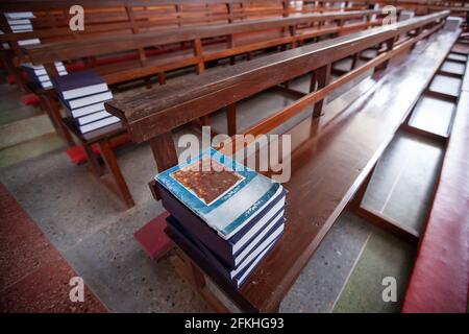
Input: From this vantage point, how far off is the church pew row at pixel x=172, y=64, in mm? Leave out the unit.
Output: 2186
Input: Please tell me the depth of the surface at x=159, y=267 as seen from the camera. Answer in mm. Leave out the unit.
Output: 1436
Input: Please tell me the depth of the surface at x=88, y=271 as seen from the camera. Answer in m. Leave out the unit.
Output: 1.419
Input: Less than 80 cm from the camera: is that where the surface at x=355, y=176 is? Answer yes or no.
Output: No.
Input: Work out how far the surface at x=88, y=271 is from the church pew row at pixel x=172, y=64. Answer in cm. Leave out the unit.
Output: 161.0
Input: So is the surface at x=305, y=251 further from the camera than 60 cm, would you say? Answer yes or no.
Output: Yes.
